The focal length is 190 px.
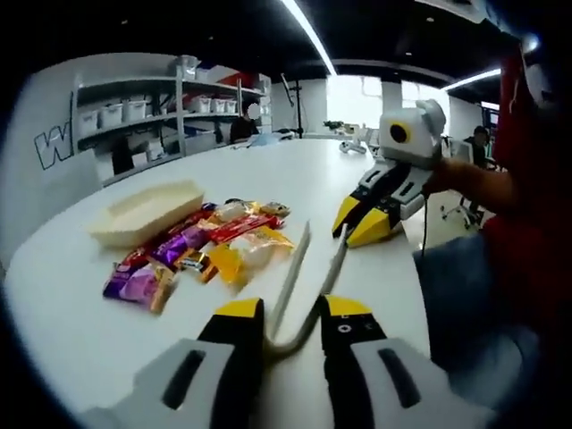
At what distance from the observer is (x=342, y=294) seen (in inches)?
5.05

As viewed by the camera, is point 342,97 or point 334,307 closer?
point 334,307

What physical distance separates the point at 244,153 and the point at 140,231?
83.3cm

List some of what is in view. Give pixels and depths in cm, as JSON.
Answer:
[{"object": "white counter", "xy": [295, 170], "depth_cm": 49.0}, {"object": "shallow cream container", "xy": [147, 210], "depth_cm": 27.5}]

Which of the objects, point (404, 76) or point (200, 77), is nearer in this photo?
point (200, 77)

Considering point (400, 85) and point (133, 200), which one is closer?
point (133, 200)

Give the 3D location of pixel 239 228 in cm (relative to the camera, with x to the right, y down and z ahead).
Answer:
(-5.3, 1.4, 19.3)

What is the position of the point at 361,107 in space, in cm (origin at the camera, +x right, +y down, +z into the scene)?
(207.6, -309.2, 451.2)

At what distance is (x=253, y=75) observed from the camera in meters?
3.775

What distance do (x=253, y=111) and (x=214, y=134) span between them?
0.756 meters

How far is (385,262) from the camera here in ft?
0.509

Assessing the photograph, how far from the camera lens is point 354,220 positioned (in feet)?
0.659

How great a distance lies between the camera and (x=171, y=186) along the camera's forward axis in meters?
0.319

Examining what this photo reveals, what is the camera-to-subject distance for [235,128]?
2084 mm

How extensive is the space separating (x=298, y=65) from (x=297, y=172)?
17.204 feet

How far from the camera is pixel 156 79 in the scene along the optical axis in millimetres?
1393

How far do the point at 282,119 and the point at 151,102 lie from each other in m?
3.793

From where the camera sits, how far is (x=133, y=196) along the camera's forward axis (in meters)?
0.279
